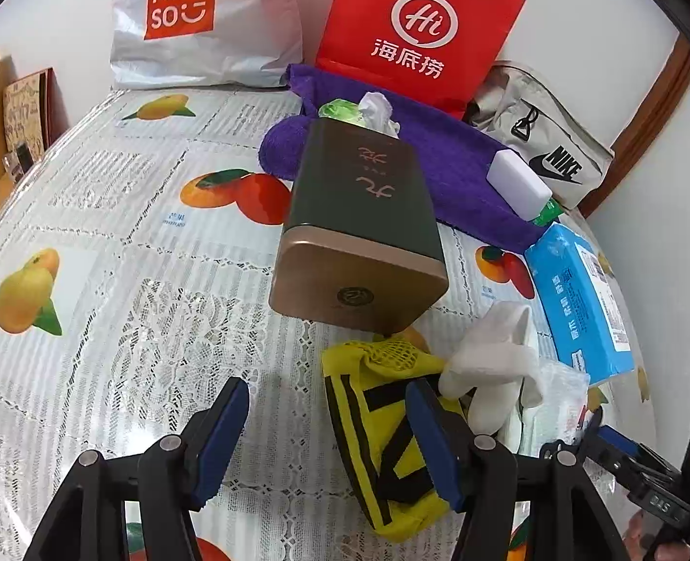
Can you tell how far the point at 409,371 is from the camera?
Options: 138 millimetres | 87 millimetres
138 millimetres
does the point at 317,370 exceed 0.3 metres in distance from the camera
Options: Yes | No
No
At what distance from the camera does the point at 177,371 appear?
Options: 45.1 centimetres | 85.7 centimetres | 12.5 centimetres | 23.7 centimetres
12.5 centimetres
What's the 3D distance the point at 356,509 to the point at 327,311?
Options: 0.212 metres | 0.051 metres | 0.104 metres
0.104 metres
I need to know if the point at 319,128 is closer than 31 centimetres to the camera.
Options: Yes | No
Yes
